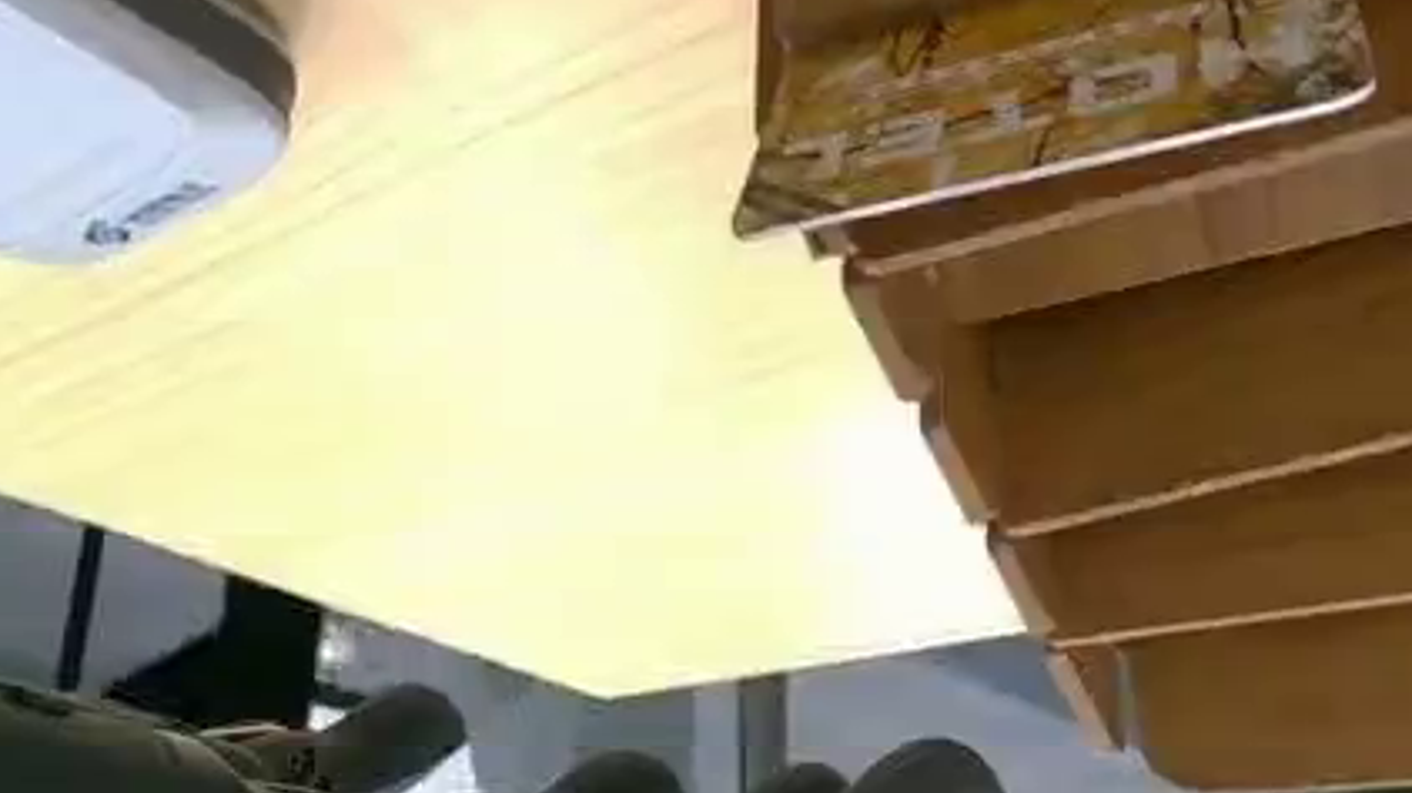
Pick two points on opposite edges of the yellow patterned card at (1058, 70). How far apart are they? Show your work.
Real size ≈ 5.4 cm
Opposite edges: (762, 138), (1359, 2)
Apparent size = sqrt((1359 - 762)^2 + (138 - 2)^2) = 612 px
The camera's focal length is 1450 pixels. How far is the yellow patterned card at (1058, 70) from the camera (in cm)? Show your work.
Distance = focal length * real size / apparent size = 1450 * 5.4 / 612 = 12.8 cm
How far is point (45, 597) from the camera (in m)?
3.123
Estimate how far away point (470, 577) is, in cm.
58.0
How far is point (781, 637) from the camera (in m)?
0.639
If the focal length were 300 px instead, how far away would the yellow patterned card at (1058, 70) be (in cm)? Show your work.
Distance = focal length * real size / apparent size = 300 * 5.4 / 612 = 2.6 cm
